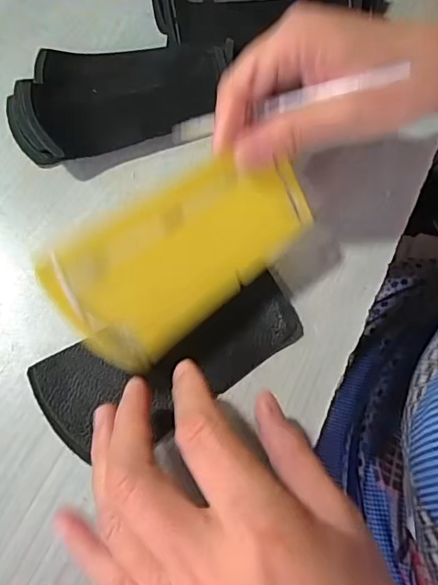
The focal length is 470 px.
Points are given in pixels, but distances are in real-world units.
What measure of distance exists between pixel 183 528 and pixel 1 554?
105 mm

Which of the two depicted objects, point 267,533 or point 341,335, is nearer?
point 267,533

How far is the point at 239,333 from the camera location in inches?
10.55

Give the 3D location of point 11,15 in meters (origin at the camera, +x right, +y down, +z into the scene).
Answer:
(-0.170, -0.228, 0.354)

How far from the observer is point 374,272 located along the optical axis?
0.946 ft

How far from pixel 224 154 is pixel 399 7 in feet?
0.843

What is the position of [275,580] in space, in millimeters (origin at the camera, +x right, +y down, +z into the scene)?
(18, 94, 166)

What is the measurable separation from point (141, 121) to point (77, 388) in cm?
17.8

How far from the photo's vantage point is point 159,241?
0.242 m

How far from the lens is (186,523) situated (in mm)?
181

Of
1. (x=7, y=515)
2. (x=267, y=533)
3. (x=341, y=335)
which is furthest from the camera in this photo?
(x=341, y=335)

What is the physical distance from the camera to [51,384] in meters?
0.251

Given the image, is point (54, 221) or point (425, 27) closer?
point (425, 27)

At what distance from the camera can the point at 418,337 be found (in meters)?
0.387

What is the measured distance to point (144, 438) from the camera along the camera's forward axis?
20.2 cm

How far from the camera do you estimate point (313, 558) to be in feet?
0.555

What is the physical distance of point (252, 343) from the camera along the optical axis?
0.268m

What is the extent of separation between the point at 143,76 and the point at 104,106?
0.127 ft

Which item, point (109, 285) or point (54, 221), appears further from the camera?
point (54, 221)

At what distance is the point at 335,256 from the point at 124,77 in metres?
0.197

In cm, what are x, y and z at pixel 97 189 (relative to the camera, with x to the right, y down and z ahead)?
(-8.1, -6.9, 30.1)

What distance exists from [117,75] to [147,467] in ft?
0.893

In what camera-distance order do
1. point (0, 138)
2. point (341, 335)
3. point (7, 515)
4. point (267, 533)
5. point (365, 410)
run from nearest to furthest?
point (267, 533), point (7, 515), point (341, 335), point (0, 138), point (365, 410)
